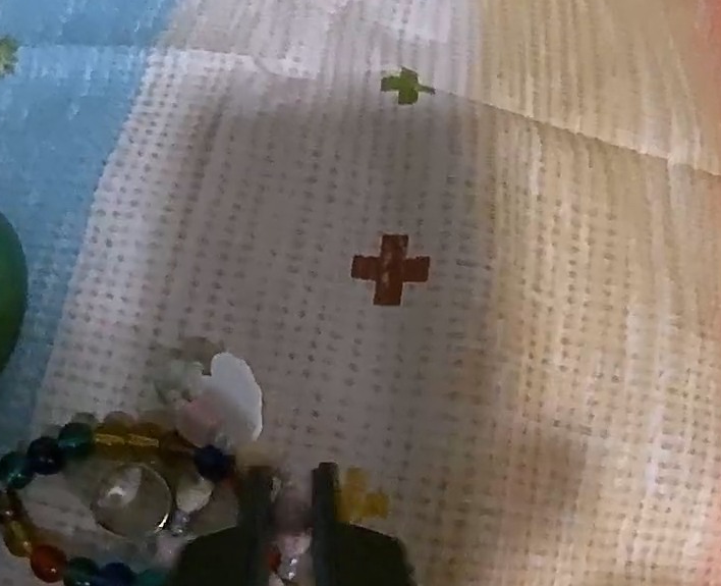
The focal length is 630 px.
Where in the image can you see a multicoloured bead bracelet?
(58, 554)

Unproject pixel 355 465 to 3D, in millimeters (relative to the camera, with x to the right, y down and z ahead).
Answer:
(-1, 40, 142)

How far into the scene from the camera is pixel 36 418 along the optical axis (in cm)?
14.1

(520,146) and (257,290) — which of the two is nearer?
(257,290)

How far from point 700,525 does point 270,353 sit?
0.408 ft

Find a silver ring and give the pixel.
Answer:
[127,499]

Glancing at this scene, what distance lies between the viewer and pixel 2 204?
0.16 m

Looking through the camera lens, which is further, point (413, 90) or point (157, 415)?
point (413, 90)

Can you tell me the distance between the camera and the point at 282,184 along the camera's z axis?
168 mm

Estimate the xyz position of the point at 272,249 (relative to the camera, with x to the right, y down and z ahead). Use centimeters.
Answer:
(-2.3, -1.1, 16.1)

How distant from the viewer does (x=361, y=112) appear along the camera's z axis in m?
0.18

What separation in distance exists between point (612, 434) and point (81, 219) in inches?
6.04

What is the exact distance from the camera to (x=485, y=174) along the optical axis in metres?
0.17

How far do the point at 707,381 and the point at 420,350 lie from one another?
0.280 ft

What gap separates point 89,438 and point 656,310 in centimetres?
15.4

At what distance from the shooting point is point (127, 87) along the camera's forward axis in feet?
0.59

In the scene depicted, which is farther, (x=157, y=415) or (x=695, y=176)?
(x=695, y=176)

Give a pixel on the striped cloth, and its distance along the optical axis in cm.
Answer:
(607, 181), 17.8 cm

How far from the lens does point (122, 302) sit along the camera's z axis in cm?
15.3

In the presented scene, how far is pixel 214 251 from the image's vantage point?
15.9 cm
